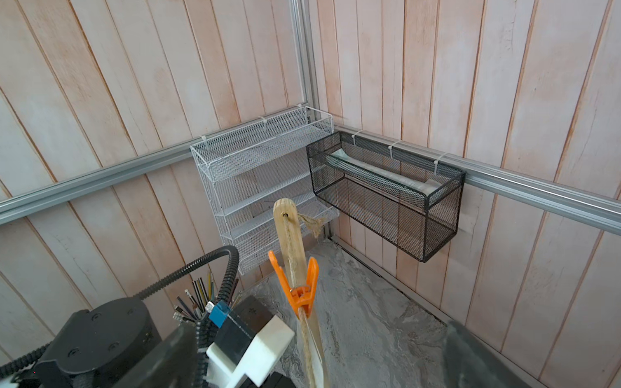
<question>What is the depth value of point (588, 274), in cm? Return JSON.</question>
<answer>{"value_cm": 41.4}</answer>
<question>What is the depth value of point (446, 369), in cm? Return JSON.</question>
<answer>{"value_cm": 9.6}</answer>
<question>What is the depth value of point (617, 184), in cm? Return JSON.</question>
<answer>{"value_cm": 35.3}</answer>
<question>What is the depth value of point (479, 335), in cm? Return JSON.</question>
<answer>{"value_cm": 62.3}</answer>
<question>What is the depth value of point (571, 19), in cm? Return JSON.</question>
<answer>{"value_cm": 32.9}</answer>
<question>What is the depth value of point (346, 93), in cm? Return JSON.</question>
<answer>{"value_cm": 68.2}</answer>
